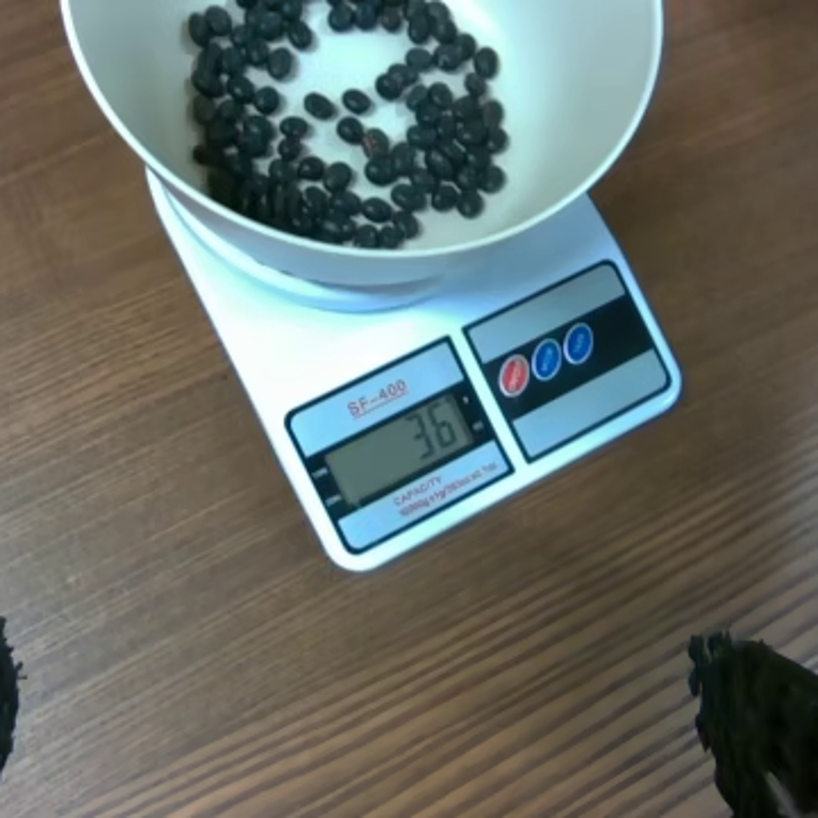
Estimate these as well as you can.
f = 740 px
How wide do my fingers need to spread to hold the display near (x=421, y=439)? 20 mm
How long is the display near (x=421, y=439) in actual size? 51 mm
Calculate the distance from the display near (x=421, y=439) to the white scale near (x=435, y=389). 19 mm
